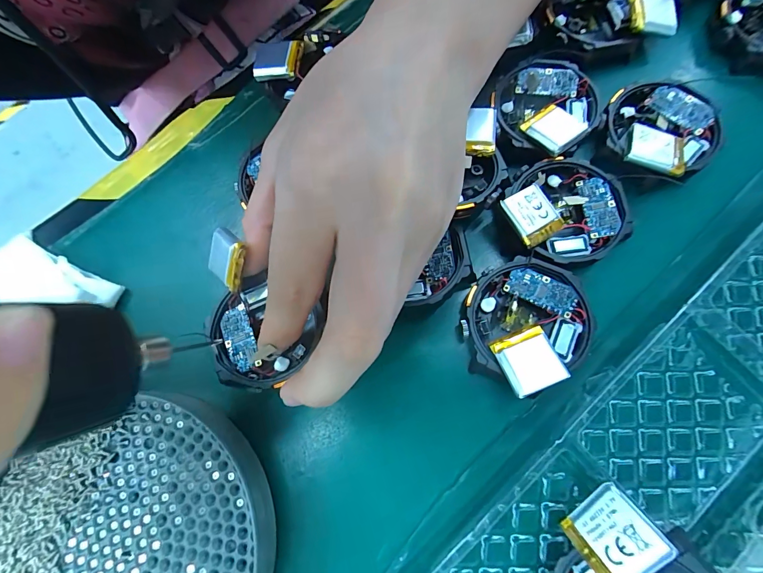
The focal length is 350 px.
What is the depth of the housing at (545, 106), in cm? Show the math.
Edges: (492, 103), (599, 103)
Actual size ≈ 5.1 cm
Apparent size = 599 - 492 = 107 px
Distance = focal length · actual size / apparent size = 350 · 5.1 / 107 = 16.7 cm
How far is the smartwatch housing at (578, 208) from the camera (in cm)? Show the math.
Edges: (506, 195), (625, 195)
Actual size ≈ 5.2 cm
Apparent size = 625 - 506 = 119 px
Distance = focal length · actual size / apparent size = 350 · 5.2 / 119 = 15.3 cm
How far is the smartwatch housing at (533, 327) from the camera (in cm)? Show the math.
Edges: (520, 256), (520, 398)
Actual size ≈ 5.7 cm
Apparent size = 398 - 256 = 142 px
Distance = focal length · actual size / apparent size = 350 · 5.7 / 142 = 14.0 cm
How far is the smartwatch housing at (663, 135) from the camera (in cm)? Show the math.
Edges: (605, 129), (721, 129)
Actual size ≈ 5.2 cm
Apparent size = 721 - 605 = 116 px
Distance = focal length · actual size / apparent size = 350 · 5.2 / 116 = 15.7 cm
